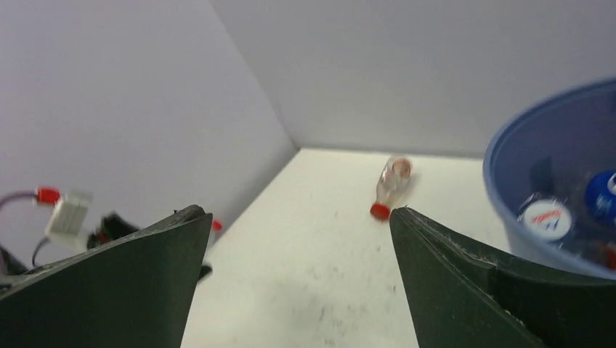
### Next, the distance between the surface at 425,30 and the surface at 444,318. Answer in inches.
23.2 inches.

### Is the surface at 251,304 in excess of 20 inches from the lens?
Yep.

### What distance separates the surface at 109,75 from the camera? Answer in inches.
27.2 inches.

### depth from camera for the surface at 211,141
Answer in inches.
34.5 inches.

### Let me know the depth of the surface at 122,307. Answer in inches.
3.1 inches.

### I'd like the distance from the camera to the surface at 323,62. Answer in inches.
29.9 inches.

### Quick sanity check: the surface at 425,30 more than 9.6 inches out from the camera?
Yep.

